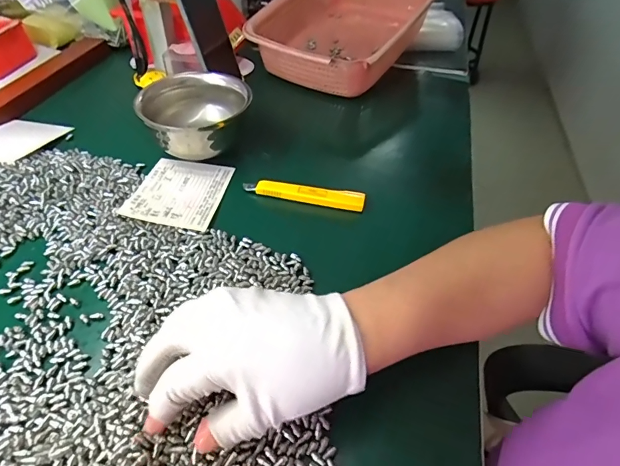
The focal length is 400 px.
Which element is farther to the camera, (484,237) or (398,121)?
(398,121)

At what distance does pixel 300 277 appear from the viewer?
13.62 inches

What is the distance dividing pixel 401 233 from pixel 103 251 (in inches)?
11.19

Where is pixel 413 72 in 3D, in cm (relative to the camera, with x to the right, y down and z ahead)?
(16.5, -25.9, 65.7)

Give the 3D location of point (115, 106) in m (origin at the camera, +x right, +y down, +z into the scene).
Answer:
(-0.342, -0.223, 0.684)

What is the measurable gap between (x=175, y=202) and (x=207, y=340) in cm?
21.6

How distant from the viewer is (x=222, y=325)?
0.23 metres

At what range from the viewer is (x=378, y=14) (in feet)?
2.36

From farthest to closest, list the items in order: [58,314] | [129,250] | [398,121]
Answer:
[398,121]
[129,250]
[58,314]

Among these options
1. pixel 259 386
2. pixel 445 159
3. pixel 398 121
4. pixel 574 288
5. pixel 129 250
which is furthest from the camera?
pixel 398 121

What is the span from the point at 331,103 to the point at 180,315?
1.429 feet

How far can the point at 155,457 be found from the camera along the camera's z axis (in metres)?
0.24

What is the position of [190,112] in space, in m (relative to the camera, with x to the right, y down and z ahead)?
(-0.143, -0.143, 0.468)

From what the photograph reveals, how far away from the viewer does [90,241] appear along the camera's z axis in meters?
0.36

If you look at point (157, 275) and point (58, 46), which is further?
point (58, 46)

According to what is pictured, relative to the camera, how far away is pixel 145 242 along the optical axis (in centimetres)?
36.0

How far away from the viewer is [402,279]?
0.28 metres

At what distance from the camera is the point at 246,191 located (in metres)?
0.43

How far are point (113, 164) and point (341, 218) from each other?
0.27 meters

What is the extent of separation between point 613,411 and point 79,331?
353mm

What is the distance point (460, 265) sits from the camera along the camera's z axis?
0.29m

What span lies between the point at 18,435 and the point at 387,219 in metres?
0.34
